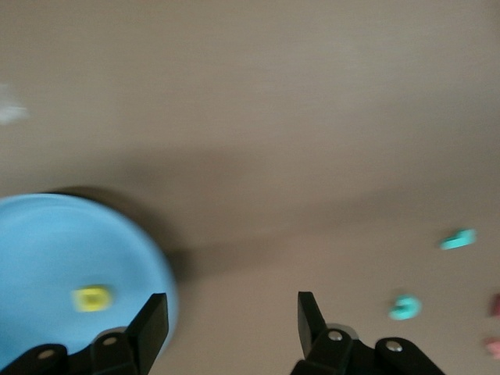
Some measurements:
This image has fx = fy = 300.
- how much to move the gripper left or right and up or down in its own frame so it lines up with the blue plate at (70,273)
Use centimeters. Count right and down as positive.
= (-16.1, 2.6)
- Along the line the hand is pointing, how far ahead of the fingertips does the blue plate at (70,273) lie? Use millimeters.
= 116
